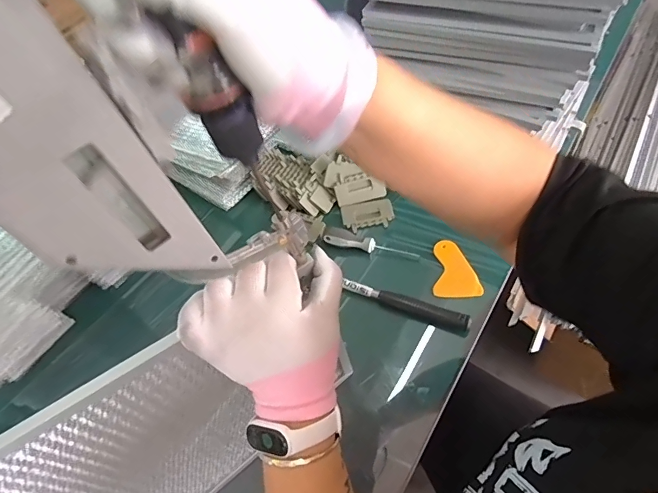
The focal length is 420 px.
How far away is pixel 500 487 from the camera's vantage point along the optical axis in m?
0.287

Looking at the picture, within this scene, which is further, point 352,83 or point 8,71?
point 352,83

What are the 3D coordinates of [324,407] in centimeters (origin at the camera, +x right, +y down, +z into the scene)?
(-0.2, 12.4, 32.3)

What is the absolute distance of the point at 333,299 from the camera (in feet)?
1.071

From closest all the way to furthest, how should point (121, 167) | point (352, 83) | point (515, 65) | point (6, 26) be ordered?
1. point (6, 26)
2. point (121, 167)
3. point (352, 83)
4. point (515, 65)

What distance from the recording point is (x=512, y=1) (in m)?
0.524

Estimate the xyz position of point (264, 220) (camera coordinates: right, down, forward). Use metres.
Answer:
(-0.121, -0.050, 0.810)

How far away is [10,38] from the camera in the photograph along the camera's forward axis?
143mm

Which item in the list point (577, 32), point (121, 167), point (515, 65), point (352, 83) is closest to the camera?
point (121, 167)

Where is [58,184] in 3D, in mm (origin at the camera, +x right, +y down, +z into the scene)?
(-113, -26, 188)

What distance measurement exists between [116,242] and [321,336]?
157 millimetres

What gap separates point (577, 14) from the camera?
49.6 cm

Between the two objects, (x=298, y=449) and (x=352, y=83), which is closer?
(x=352, y=83)

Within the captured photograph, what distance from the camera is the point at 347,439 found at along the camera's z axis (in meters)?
0.664

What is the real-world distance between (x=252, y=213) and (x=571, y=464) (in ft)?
2.130

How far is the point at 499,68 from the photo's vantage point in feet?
1.943

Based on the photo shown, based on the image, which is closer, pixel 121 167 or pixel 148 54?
pixel 148 54

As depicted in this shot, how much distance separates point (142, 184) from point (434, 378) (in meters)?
0.749

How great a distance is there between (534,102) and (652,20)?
0.946 metres

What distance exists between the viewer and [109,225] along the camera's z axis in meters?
0.214

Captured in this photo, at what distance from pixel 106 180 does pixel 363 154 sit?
0.143 meters

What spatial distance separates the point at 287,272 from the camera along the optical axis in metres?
0.306

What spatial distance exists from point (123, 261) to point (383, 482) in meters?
0.936
